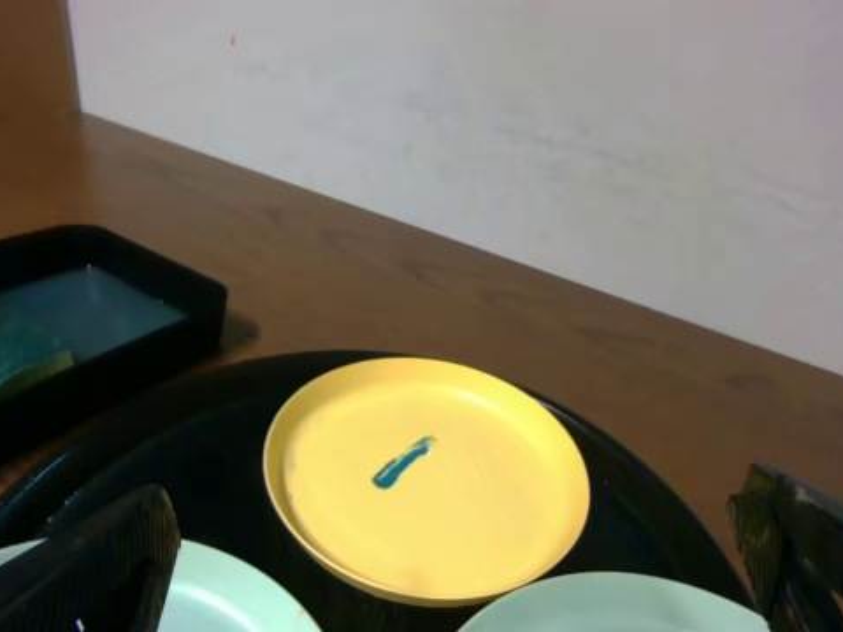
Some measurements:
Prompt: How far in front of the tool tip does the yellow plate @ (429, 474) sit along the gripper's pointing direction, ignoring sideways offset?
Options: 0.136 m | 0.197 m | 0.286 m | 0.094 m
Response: 0.197 m

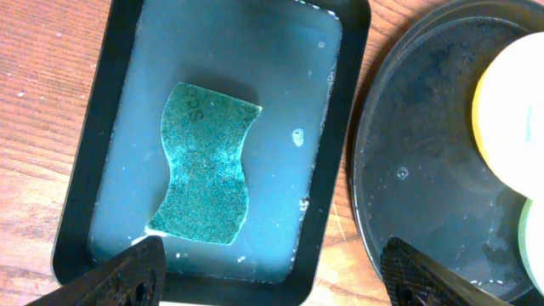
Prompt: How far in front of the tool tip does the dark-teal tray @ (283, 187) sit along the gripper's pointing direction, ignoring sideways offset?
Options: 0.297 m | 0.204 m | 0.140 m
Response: 0.140 m

